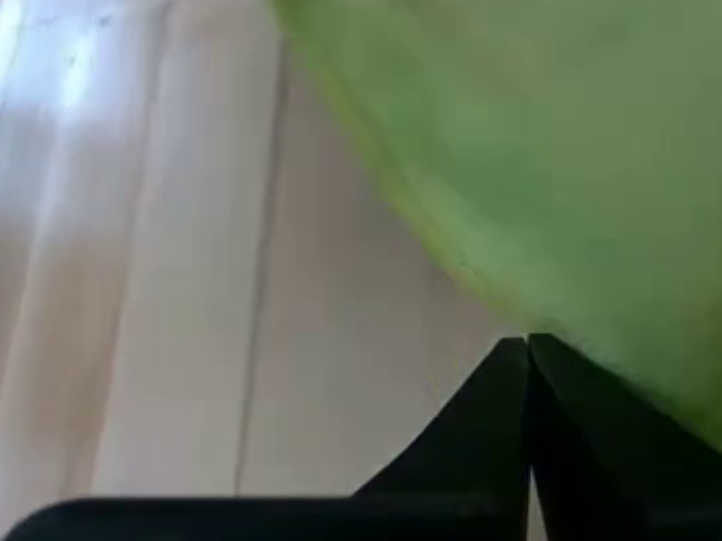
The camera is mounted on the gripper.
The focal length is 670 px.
- far object the point at [412, 161] vs the point at [243, 204]: the point at [243, 204]
- the point at [412, 161] / the point at [171, 334] distance: 7.1 cm
- the point at [243, 204] → the point at [443, 358] length: 6.6 cm
- estimated depth of the point at [293, 229]: 14.9 cm
